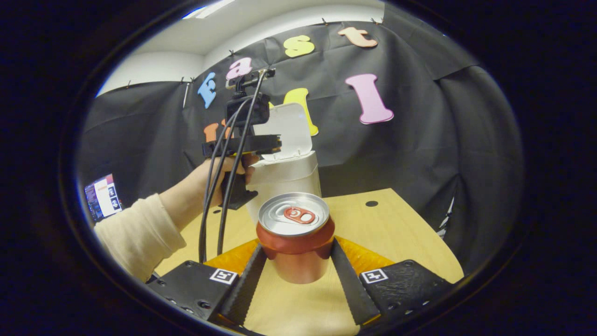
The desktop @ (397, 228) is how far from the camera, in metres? 0.362 metres
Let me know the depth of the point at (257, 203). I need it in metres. 0.354 metres
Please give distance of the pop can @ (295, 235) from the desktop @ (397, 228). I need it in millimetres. 429 millimetres
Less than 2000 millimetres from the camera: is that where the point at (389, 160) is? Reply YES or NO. YES
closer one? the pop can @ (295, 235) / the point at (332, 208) The pop can @ (295, 235)
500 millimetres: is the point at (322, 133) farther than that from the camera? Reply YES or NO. YES
